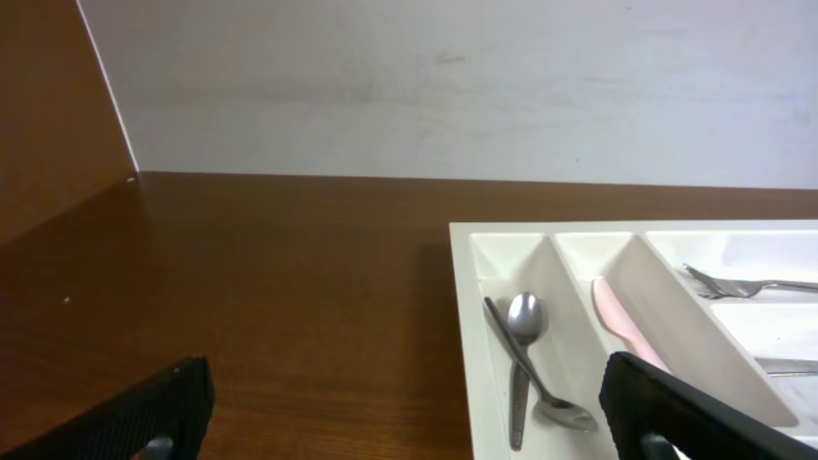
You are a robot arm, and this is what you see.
[request] For the pale plastic utensil at (617, 320), what's the left/right correction for the gripper?
[reply] 17.5 centimetres to the right, roughly.
[request] How far forward until the jaws are level with the fork at (725, 288)?
[reply] The fork at (725, 288) is 24.8 centimetres ahead.
[request] How far off is the metal utensil at (555, 408) from the hand's fingertips?
[reply] The gap is 22.7 centimetres.
